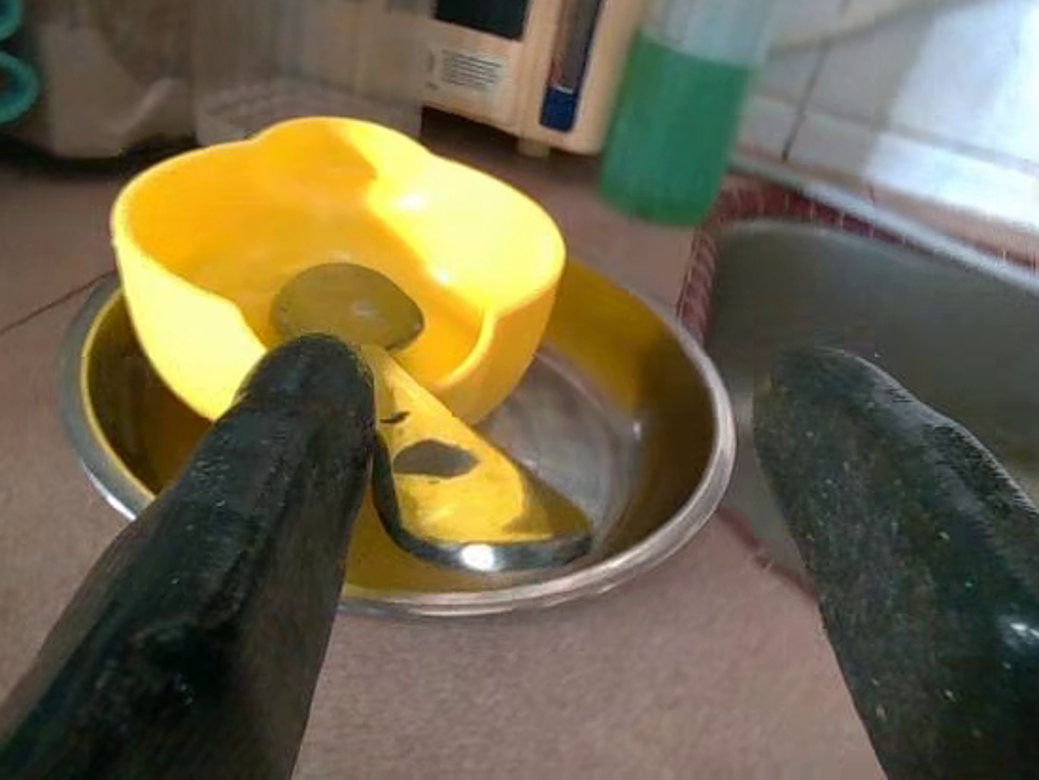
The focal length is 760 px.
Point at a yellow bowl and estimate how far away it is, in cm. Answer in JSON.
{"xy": [220, 221], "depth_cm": 20.8}
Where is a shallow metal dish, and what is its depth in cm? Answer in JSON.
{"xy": [618, 420], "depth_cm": 22.7}
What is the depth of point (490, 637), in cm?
16.2
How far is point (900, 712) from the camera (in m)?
0.068
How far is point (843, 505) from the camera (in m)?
0.078
